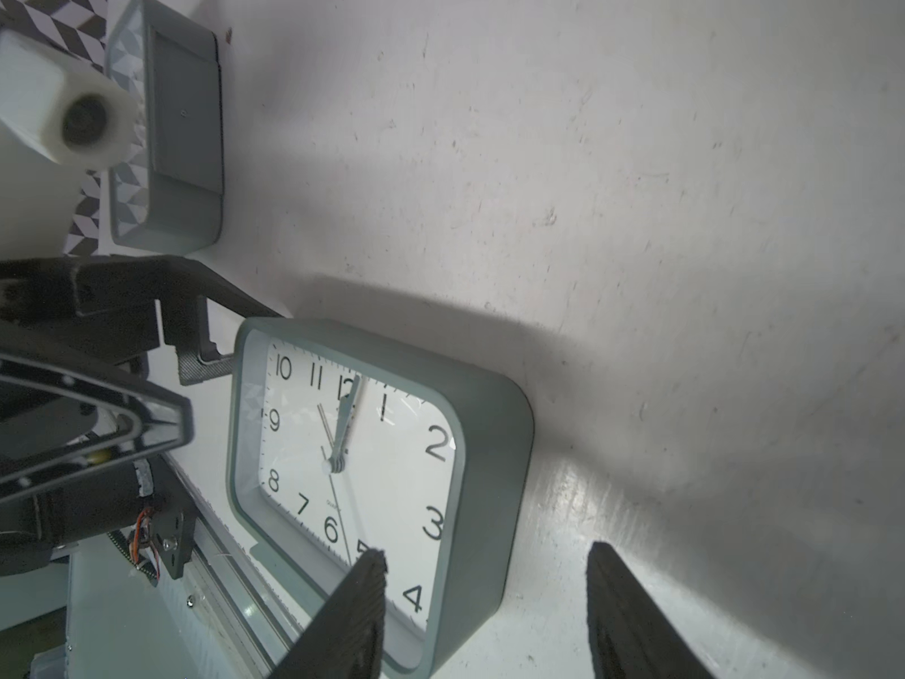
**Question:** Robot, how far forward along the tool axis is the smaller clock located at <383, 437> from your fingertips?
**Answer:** Approx. 0.073 m.

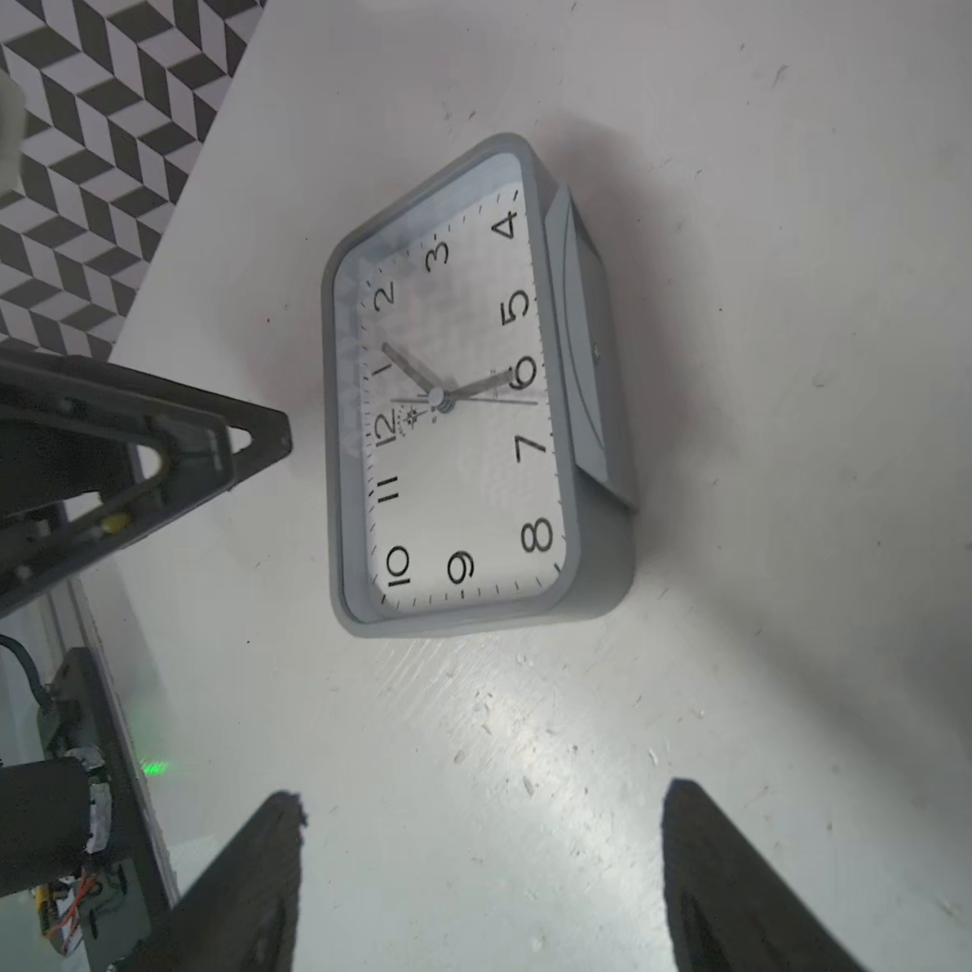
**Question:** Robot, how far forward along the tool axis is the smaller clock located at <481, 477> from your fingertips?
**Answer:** Approx. 0.099 m.

